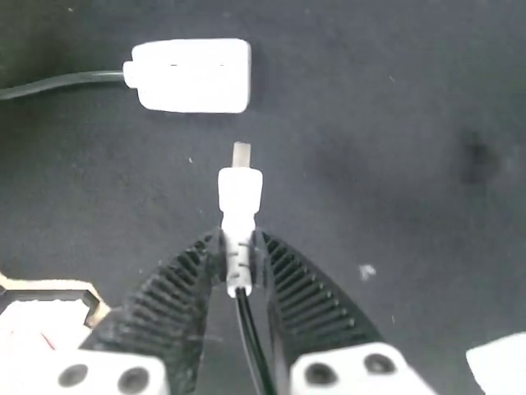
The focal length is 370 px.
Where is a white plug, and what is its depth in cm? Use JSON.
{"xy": [177, 76], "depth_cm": 16.4}
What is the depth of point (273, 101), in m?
0.19
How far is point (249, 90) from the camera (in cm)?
17.6
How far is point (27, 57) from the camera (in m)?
0.18
